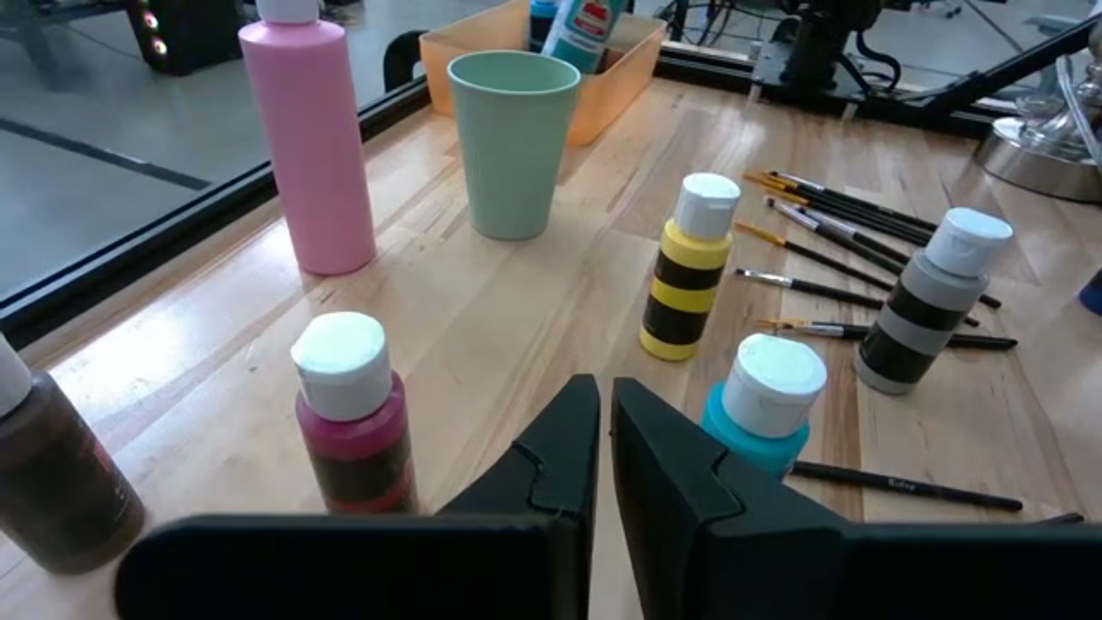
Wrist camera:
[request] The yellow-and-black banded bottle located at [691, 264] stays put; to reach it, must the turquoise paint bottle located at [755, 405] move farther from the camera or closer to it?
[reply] farther
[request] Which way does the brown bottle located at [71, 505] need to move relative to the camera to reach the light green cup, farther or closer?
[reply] farther
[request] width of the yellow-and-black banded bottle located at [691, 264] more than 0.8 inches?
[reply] yes
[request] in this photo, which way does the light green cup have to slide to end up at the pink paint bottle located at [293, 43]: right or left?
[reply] left
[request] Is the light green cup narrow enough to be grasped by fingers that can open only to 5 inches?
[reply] yes
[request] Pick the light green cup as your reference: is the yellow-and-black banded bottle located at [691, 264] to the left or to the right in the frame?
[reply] right
